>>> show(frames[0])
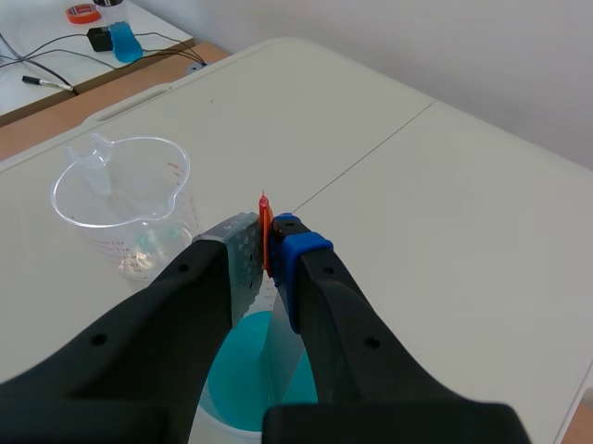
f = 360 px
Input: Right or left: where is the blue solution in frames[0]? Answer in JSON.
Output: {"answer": "left"}
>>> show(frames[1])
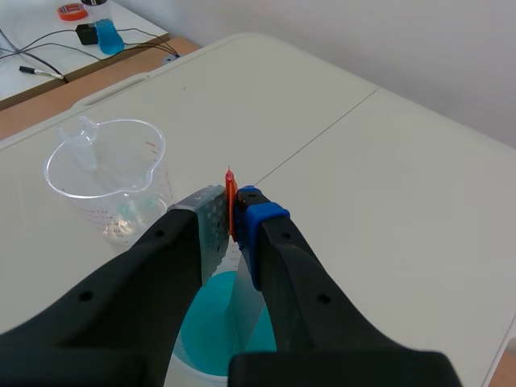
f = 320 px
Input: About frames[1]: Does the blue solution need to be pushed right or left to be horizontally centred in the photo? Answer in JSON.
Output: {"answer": "right"}
